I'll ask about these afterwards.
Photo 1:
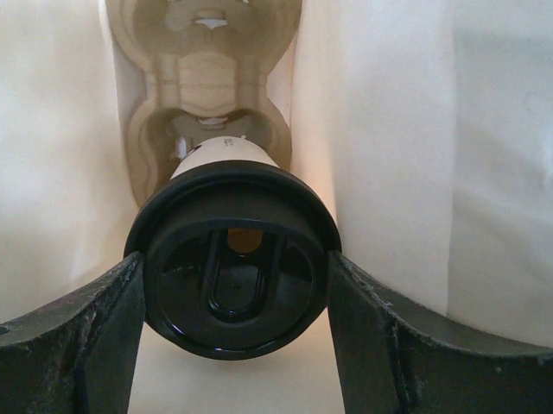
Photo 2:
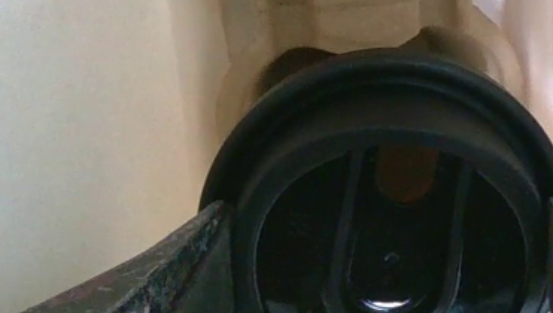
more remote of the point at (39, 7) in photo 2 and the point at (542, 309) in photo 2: The point at (39, 7) in photo 2
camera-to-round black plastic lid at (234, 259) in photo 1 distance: 136 mm
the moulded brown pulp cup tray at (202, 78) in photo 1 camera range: 225 mm
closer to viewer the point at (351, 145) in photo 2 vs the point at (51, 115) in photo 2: The point at (351, 145) in photo 2
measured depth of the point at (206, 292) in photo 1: 136 mm
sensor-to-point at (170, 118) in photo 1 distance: 235 mm
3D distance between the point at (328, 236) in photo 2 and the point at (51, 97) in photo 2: 151 mm
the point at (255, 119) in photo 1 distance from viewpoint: 245 mm
